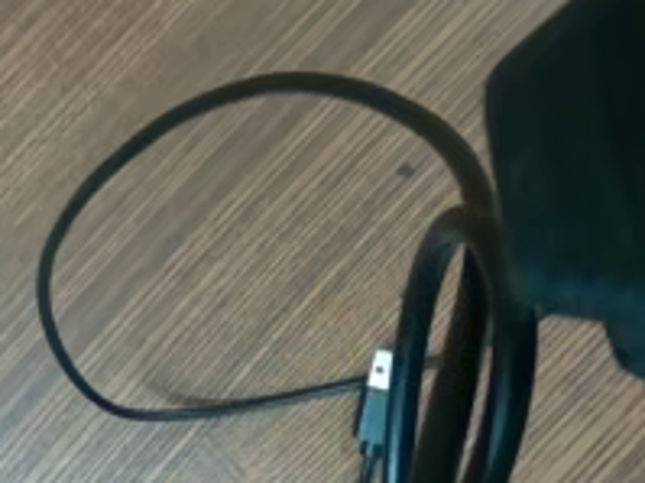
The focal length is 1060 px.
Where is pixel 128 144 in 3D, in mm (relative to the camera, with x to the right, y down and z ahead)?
(-64, -31, 359)

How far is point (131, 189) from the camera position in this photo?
0.357 meters

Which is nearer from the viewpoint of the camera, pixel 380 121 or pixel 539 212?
pixel 539 212

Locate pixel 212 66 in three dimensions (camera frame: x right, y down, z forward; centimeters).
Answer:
(-3.6, -5.7, 36.2)

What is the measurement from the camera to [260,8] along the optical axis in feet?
1.196

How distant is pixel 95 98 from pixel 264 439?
128 mm

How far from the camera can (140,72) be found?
14.35 inches

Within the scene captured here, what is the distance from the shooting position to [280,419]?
0.337 m

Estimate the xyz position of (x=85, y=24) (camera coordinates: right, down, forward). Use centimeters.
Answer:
(-7.9, -7.2, 37.0)

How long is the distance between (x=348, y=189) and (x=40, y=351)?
0.376 feet

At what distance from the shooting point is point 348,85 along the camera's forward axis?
35.6 cm

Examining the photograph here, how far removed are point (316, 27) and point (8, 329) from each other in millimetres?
143

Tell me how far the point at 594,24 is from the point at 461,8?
0.308 meters

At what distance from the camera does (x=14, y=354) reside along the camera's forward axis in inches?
13.80

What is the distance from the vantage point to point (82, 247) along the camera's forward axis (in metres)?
0.355

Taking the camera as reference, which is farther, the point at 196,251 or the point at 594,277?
the point at 196,251

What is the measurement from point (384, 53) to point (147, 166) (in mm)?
87

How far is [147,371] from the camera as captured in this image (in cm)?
34.5

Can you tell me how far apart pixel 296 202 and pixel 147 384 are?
0.077 metres

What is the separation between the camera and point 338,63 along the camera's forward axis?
1.174 ft
